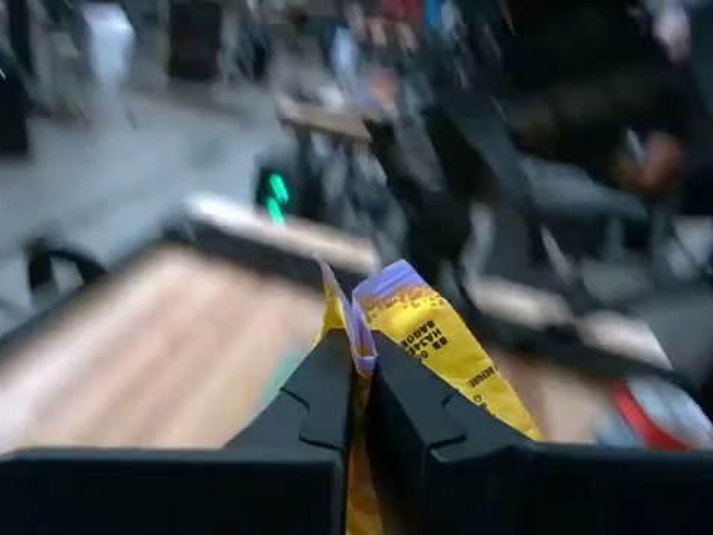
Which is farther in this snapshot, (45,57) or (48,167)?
(45,57)

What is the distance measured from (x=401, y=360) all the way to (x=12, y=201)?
3056mm

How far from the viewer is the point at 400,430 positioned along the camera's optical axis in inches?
2.88

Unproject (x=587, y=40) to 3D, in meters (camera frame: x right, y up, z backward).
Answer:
(0.092, 0.091, -0.201)

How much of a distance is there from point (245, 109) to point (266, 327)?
502.1 cm

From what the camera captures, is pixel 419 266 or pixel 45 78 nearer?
pixel 419 266

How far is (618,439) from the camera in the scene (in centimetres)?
40.3

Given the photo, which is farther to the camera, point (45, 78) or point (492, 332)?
point (45, 78)

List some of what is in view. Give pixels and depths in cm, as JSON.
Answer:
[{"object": "yellow candy packet", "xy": [425, 345], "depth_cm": 11.1}]

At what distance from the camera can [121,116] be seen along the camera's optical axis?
4117 mm

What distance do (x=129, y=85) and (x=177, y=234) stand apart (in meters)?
5.241

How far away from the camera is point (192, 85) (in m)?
5.209

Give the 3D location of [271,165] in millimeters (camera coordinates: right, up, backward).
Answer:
(-397, 468, -2195)

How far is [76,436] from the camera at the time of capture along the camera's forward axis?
0.387m

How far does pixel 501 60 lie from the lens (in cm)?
21.3

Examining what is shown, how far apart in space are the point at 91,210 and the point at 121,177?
0.535 metres

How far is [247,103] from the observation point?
17.184ft

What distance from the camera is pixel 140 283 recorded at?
594mm
